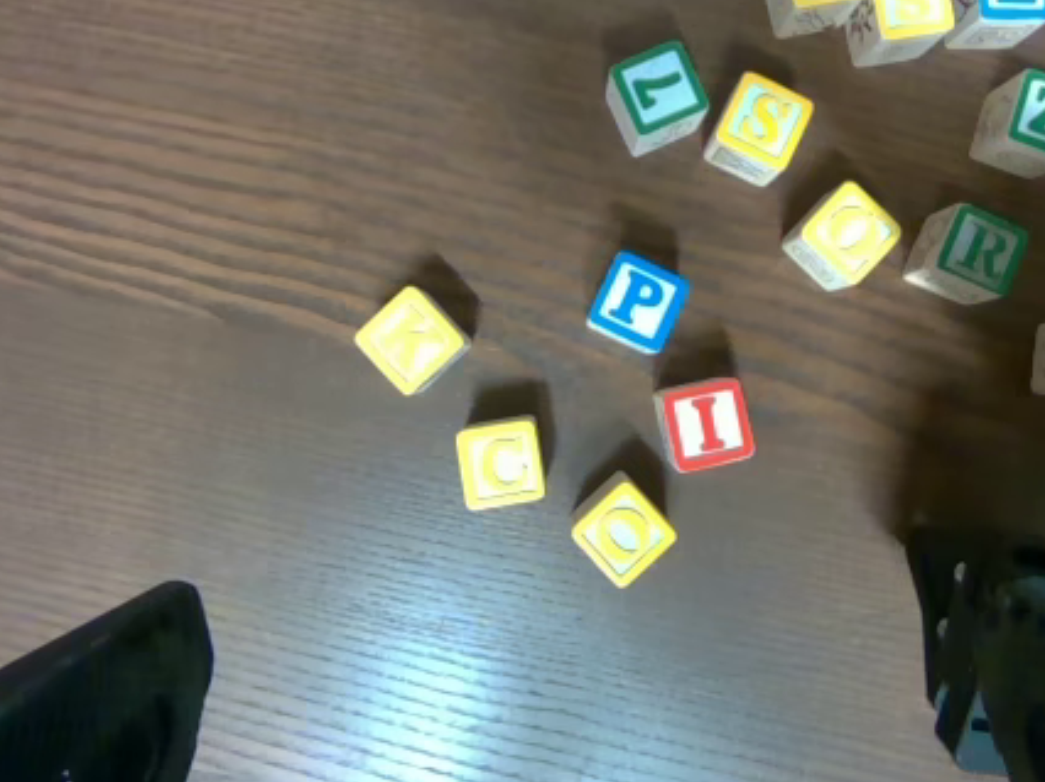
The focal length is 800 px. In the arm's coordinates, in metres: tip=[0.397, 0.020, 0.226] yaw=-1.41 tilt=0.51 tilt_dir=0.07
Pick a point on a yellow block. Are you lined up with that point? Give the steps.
Yellow block: at (496, 447)
Where the gripper would land: (553, 460)
Gap right in the image ~ -0.022 m
Gap up in the image ~ 0.007 m
Image right, in the arm's axes = (cos(yaw), sin(yaw)) = (cos(-1.41), sin(-1.41)) = (0.160, -0.987)
Image up, in the arm's axes = (-sin(yaw), cos(yaw)) = (0.987, 0.160)
Move = gap right * image right + gap up * image up = -0.022 * (0.160, -0.987) + 0.007 * (0.987, 0.160) = (0.003, 0.023) m
Goal = tip + move = (0.397, 0.020) + (0.003, 0.023) = (0.400, 0.043) m
Distance to move = sqrt(0.003**2 + 0.023**2) = 0.023 m
Lined up (within 0.02 m)? 0.023 >= 0.02, so no
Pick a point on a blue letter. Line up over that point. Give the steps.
Blue letter: at (643, 290)
Where the gripper would land: (553, 460)
Gap right in the image ~ 0.032 m
Gap up in the image ~ 0.066 m
Image right, in the arm's axes = (cos(yaw), sin(yaw)) = (cos(-1.41), sin(-1.41)) = (0.160, -0.987)
Image up, in the arm's axes = (-sin(yaw), cos(yaw)) = (0.987, 0.160)
Move = gap right * image right + gap up * image up = 0.032 * (0.160, -0.987) + 0.066 * (0.987, 0.160) = (0.070, -0.021) m
Goal = tip + move = (0.397, 0.020) + (0.070, -0.021) = (0.467, -0.001) m
Distance to move = sqrt(0.070**2 + (-0.021)**2) = 0.073 m
Lined up to begin with (within 0.02 m)? 0.073 >= 0.02, so no
